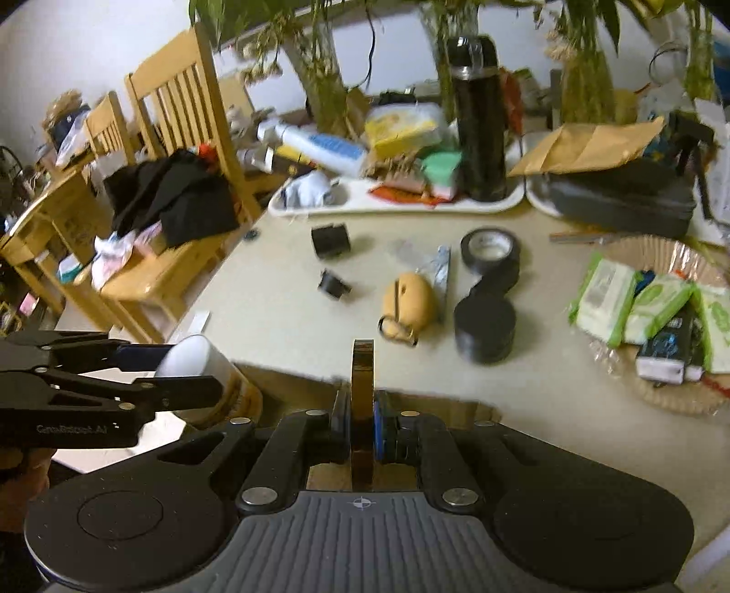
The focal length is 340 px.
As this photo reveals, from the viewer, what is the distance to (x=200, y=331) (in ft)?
1.416

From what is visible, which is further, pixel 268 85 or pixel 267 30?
pixel 268 85

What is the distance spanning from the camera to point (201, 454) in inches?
2.83

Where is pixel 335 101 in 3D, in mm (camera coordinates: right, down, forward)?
(-48, -398, 543)

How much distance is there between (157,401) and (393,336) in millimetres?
236

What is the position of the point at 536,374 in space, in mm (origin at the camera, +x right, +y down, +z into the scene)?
(158, 52, 277)

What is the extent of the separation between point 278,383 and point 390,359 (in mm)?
113

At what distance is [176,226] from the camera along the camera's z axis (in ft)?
2.202

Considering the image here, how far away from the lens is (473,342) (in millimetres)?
278

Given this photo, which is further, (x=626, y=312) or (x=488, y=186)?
(x=488, y=186)

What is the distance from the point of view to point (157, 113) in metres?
0.755

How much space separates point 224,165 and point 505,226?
2.256ft

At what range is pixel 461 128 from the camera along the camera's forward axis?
15.08 inches

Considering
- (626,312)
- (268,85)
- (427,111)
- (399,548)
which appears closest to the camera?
(399,548)

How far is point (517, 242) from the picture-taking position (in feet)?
1.183

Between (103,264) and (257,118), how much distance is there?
0.719 m

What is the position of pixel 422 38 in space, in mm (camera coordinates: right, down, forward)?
(185, -844, 769)

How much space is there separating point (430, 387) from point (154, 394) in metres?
0.231

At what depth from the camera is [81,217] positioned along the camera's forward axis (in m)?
0.782

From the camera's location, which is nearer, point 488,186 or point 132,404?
point 132,404

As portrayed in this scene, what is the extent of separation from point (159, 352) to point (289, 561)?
8.33 inches

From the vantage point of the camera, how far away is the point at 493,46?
27.4 cm

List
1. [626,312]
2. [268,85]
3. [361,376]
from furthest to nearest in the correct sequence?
[268,85], [626,312], [361,376]
